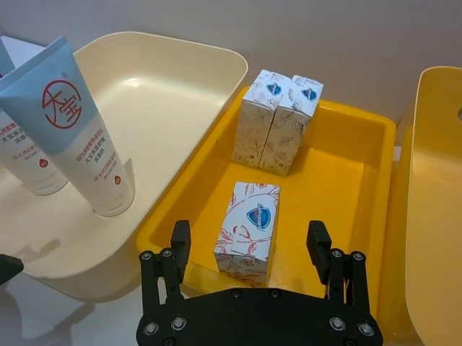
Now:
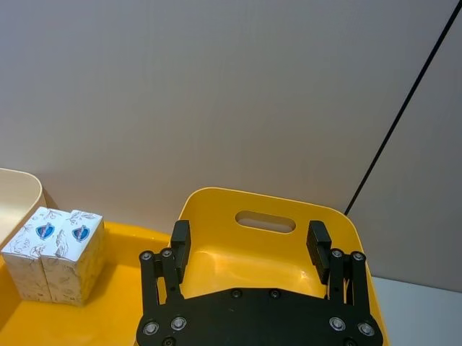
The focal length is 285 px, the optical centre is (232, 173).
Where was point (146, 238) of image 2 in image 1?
[360, 118]
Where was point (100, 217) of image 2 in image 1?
[322, 85]
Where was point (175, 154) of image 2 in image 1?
[416, 19]
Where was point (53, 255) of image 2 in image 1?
[291, 108]
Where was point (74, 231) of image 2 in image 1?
[303, 91]
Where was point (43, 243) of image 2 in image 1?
[275, 98]
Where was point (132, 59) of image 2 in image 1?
out of view
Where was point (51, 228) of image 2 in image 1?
[278, 88]
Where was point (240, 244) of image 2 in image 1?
[450, 148]
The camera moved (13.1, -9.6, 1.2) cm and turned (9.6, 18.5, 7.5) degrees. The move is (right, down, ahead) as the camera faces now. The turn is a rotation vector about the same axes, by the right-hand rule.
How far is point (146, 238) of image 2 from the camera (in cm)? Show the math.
In image 1: (360, 118)
Lens distortion: small
With the camera's turn undone = (360, 118) rotated by (-9.6, -18.5, -7.5) degrees = (255, 160)
Disparity in x = 255 − 146 = 109 px
Pixels from centre = 255 − 232 = 23 px
Depth = (focal length × move right − pixels from centre × move ahead) / disparity = (285 × 13.1 − 23 × 1.2) / 109 = (3733.5 − 27.6) / 109 = 3705.9 / 109 = 34.0 cm
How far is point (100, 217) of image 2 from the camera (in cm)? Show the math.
In image 1: (322, 85)
Lens distortion: small
With the camera's turn undone = (322, 85) rotated by (-9.6, -18.5, -7.5) degrees = (218, 134)
Disparity in x = 218 − 100 = 118 px
Pixels from centre = 218 − 232 = -14 px
Depth = (focal length × move right − pixels from centre × move ahead) / disparity = (285 × 13.1 − (-14) × 1.2) / 118 = (3733.5 − (-16.8)) / 118 = 3750.3 / 118 = 31.8 cm
